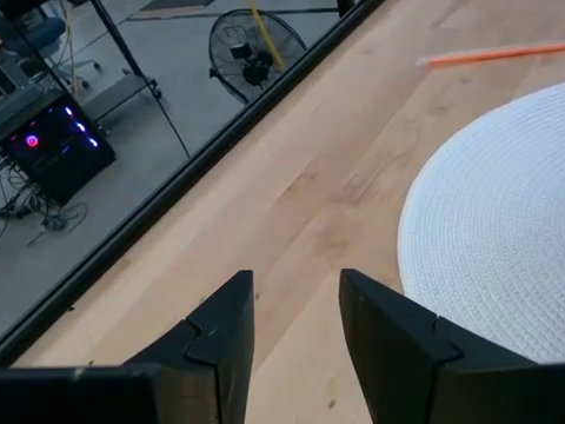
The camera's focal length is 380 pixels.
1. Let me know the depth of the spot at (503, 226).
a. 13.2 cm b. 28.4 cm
b. 28.4 cm
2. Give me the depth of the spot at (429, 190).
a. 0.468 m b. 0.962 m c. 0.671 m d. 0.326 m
d. 0.326 m
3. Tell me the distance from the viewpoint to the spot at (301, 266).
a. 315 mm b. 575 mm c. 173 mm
a. 315 mm
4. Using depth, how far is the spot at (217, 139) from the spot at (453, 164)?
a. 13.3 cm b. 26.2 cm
b. 26.2 cm
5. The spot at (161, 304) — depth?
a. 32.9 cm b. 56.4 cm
a. 32.9 cm
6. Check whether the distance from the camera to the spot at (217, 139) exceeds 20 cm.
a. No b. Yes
b. Yes
